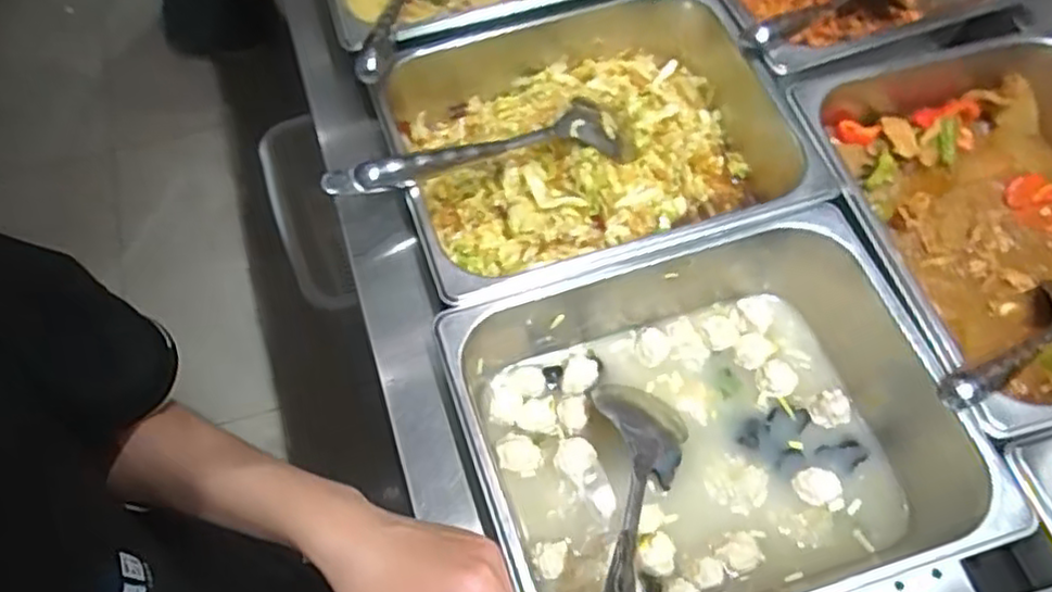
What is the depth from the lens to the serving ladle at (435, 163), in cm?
61.4
